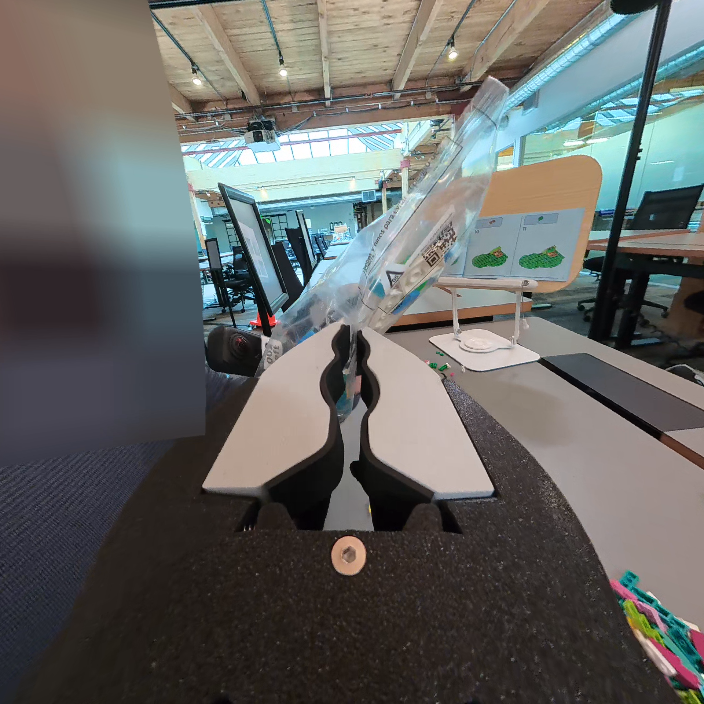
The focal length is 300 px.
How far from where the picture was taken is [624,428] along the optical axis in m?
0.412

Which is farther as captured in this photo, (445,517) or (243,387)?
(243,387)

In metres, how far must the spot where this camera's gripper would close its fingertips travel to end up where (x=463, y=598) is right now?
0.110

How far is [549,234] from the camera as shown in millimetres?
547

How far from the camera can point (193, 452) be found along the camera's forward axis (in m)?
0.071

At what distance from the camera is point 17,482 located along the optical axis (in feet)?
0.598

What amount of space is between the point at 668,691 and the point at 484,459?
0.125ft

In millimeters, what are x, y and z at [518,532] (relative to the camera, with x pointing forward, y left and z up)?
(56, -32, -35)

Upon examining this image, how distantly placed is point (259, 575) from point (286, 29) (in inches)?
219.46

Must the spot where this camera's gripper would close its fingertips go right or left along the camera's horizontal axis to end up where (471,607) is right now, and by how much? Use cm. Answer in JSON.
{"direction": "right", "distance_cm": 1.7}

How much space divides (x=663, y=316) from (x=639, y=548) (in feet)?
11.604

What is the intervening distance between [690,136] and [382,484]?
5.490 metres

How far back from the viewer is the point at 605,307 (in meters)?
1.877

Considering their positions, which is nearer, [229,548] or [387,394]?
[229,548]

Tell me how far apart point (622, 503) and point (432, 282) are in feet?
1.180

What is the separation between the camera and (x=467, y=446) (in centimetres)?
7.3

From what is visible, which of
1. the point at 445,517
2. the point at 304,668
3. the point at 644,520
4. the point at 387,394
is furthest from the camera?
the point at 644,520

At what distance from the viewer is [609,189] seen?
4.216 metres

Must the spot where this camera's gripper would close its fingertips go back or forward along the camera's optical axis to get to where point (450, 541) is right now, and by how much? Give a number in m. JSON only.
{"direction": "back", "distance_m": 0.092}

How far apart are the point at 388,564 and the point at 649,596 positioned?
1.042ft

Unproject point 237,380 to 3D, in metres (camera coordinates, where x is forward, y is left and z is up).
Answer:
(0.416, 0.162, -0.040)

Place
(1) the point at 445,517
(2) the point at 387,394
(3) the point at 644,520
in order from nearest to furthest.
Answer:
1. (1) the point at 445,517
2. (2) the point at 387,394
3. (3) the point at 644,520

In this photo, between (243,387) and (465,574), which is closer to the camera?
(465,574)

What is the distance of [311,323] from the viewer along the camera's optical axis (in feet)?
0.491

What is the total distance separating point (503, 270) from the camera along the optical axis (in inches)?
23.69

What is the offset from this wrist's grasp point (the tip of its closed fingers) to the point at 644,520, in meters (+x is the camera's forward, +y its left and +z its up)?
(0.148, -0.288, -0.176)

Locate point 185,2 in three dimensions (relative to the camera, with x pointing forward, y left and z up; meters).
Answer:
(2.523, 1.421, 2.984)
